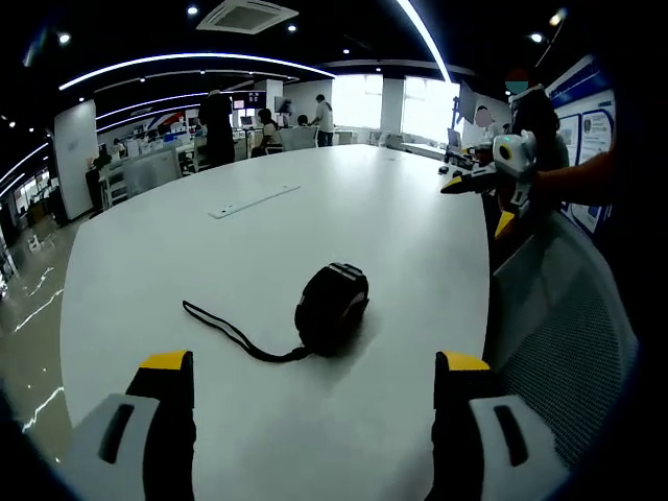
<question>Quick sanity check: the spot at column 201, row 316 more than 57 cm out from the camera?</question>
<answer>nope</answer>
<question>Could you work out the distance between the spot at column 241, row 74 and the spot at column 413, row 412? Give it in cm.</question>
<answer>The real-world distance between the spot at column 241, row 74 and the spot at column 413, row 412 is approximately 737.8 cm.</answer>
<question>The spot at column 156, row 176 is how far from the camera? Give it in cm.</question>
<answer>Relative to the camera, the spot at column 156, row 176 sits at a depth of 115.4 cm.</answer>
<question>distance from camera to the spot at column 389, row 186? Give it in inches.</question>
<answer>The spot at column 389, row 186 appears at a camera distance of 29.9 in.</answer>
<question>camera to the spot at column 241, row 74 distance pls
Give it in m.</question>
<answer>Looking through the camera, the spot at column 241, row 74 is about 4.532 m away.</answer>
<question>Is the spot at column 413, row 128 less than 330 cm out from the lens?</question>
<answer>nope</answer>
